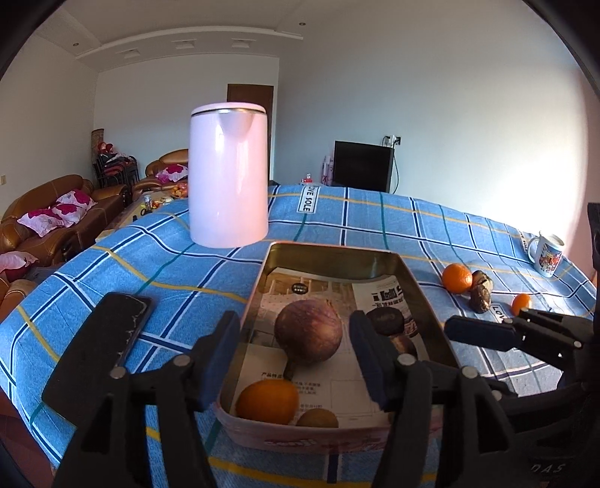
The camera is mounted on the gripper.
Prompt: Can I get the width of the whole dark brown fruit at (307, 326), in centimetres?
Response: 4.8cm.

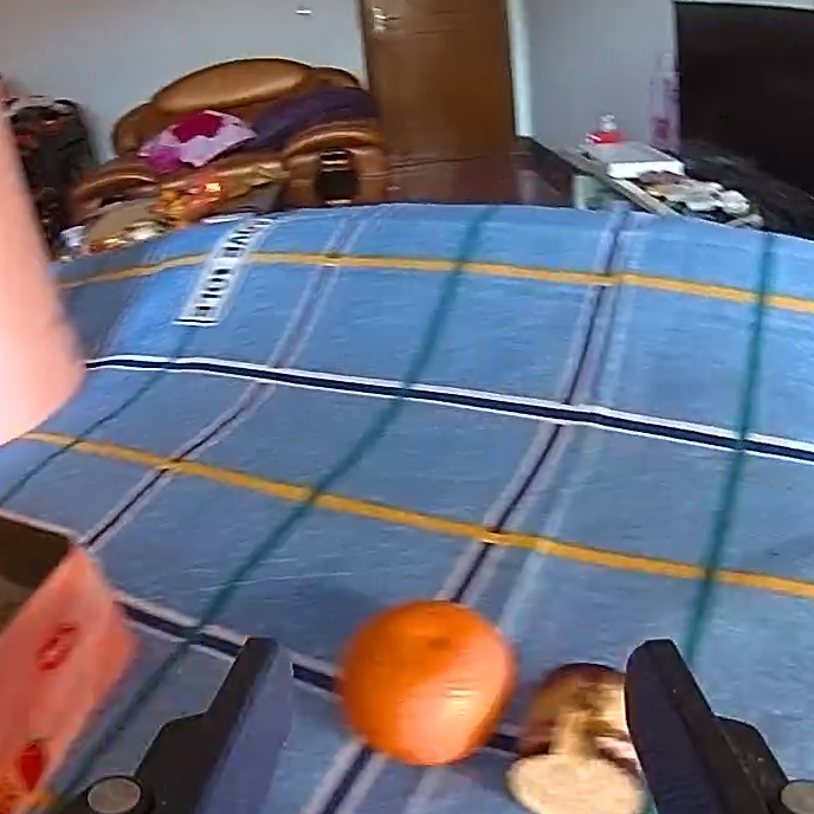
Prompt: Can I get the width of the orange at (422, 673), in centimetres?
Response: 4.4cm.

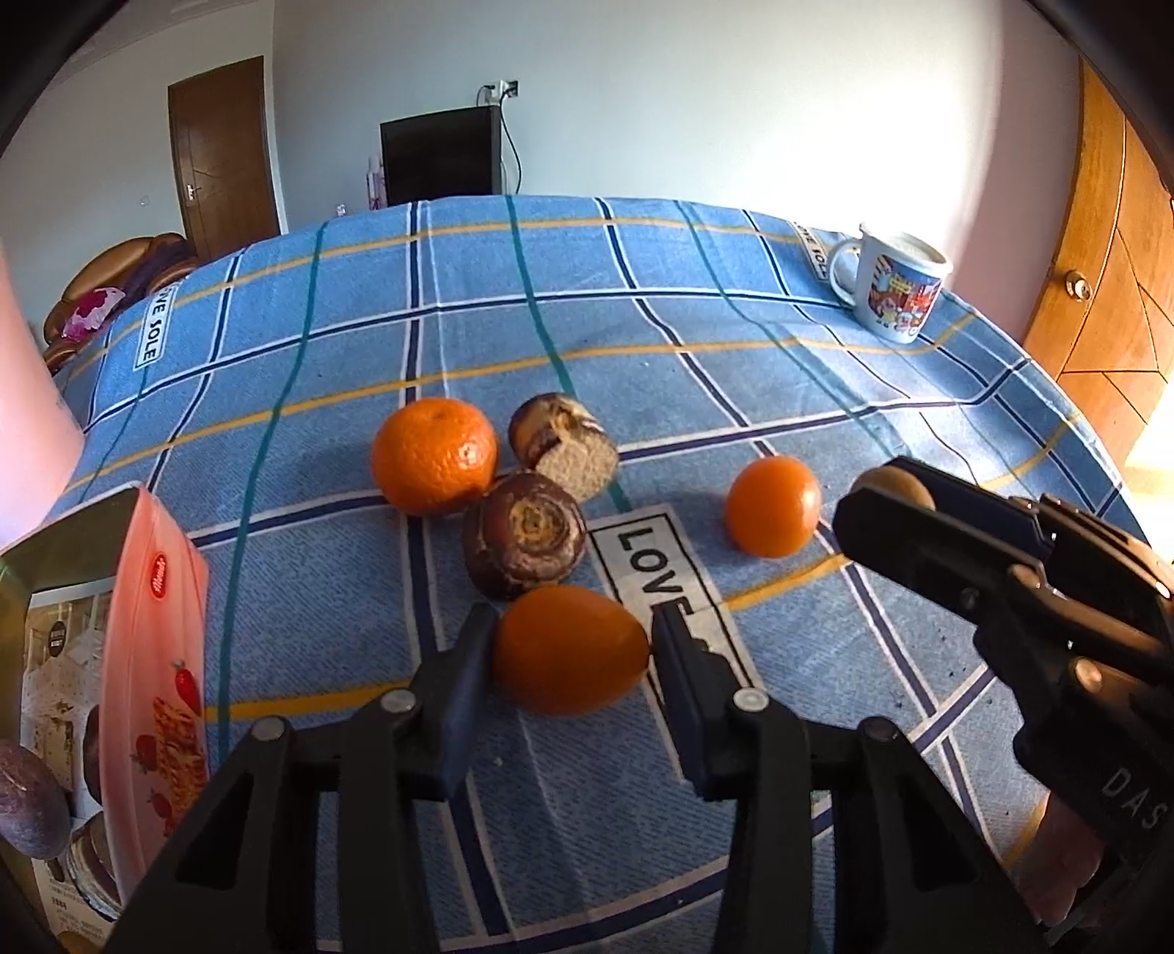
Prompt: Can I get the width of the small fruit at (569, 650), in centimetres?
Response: 3.8cm.

